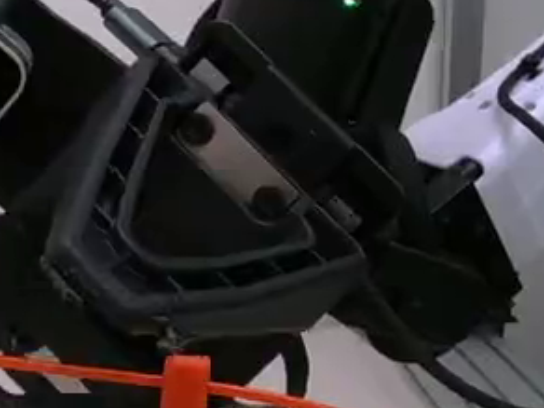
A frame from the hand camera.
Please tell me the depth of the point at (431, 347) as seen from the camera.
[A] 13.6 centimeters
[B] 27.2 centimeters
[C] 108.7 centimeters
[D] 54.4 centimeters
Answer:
B
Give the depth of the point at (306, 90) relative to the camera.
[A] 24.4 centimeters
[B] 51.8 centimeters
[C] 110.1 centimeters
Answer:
A
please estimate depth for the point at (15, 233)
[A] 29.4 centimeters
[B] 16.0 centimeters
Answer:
B
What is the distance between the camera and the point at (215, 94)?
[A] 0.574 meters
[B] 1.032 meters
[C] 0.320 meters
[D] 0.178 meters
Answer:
D
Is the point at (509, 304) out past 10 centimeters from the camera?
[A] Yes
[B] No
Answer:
A
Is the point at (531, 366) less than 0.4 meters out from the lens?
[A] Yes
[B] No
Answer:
B
